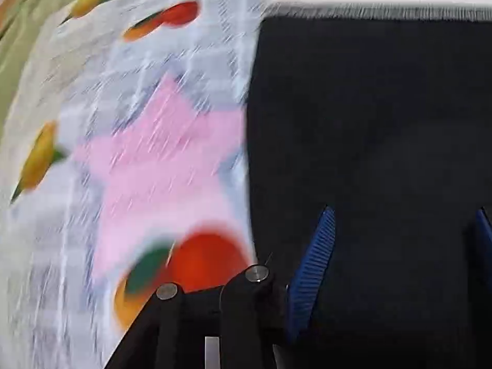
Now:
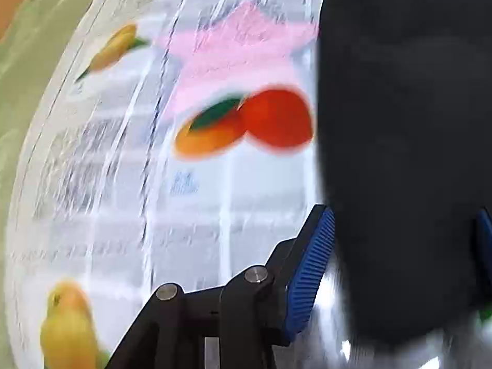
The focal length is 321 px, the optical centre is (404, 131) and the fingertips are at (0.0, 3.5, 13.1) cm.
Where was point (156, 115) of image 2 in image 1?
[87, 267]
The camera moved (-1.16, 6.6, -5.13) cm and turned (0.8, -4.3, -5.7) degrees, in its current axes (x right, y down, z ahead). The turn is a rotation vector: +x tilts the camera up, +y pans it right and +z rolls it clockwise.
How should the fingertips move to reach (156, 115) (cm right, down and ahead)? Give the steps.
Match in image 1: (87, 267)
Lens distortion: too large to triangulate
Estimated depth ≈ 15.6 cm
Right of the camera ≈ -15.4 cm
Down from the camera ≈ -1.0 cm
Offset = (right, down, depth) − fingertips = (-15.4, -1.0, 15.6) − (0.0, 3.5, 13.1) = (-15.4, -4.5, 2.5) cm
Between the fingers? no
